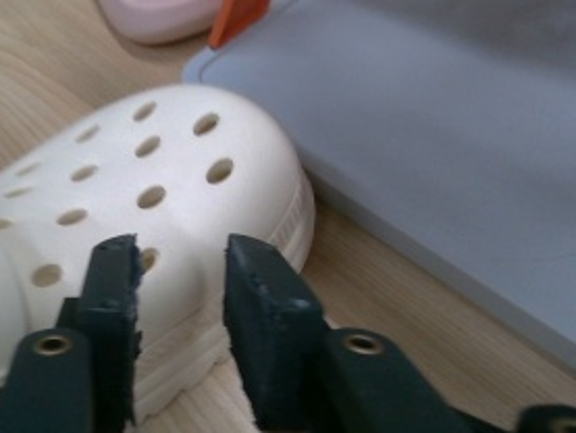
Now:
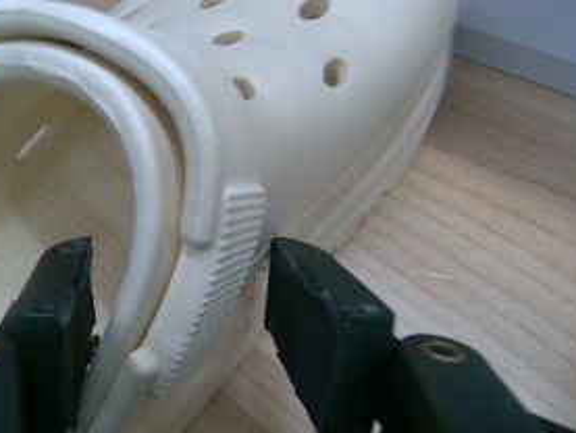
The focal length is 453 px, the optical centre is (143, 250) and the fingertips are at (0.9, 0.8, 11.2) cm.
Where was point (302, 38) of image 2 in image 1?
[133, 225]
